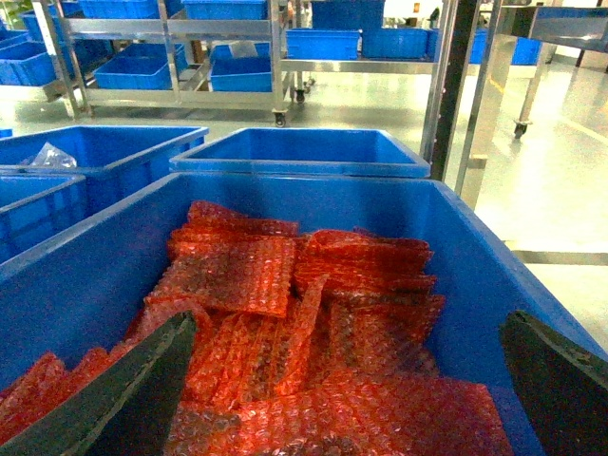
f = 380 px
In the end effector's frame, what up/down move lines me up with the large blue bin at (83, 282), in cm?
down: 11.3 centimetres

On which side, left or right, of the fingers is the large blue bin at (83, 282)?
left

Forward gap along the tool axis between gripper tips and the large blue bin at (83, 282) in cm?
approx. 16.2 centimetres

